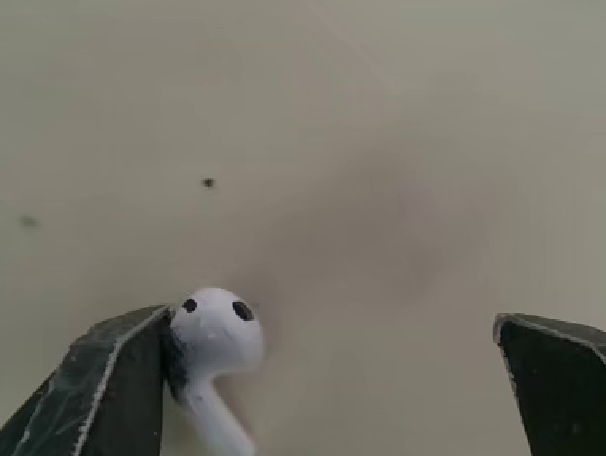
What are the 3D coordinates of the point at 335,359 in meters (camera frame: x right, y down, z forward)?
(0.006, 0.023, 0.107)

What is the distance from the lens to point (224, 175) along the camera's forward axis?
0.108m

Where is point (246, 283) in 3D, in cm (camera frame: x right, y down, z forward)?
(-1.0, 1.0, 10.6)

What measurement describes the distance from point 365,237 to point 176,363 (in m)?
0.040

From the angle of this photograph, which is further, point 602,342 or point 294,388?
point 294,388

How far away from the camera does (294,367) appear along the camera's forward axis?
105 mm

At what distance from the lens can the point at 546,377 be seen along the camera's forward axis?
0.087m

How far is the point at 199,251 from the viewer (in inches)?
4.14

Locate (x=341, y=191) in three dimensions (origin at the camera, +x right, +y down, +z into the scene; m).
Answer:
(0.007, -0.007, 0.113)

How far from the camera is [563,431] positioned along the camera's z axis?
8.2 cm

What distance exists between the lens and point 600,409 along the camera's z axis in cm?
7.3

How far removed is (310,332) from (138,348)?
3.3 centimetres

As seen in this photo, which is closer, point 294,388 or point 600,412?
point 600,412

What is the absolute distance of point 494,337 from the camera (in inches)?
4.09

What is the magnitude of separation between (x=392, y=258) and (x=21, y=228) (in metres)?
0.063

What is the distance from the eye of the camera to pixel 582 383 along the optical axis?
0.077 m

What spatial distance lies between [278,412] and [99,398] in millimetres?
41

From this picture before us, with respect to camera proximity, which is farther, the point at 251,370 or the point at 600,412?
the point at 251,370

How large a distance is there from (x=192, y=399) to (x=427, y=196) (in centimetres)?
5.6

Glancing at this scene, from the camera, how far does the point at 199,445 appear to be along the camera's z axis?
0.325 ft

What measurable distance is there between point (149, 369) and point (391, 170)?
0.187 ft
